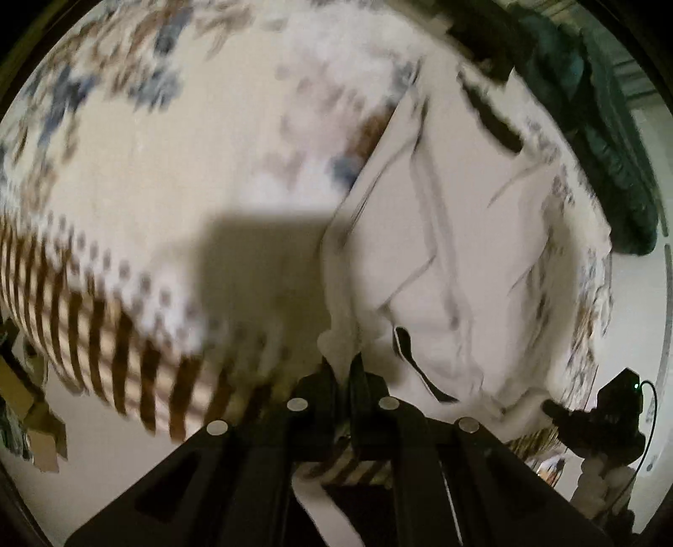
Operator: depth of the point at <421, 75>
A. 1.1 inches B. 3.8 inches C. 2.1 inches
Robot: B
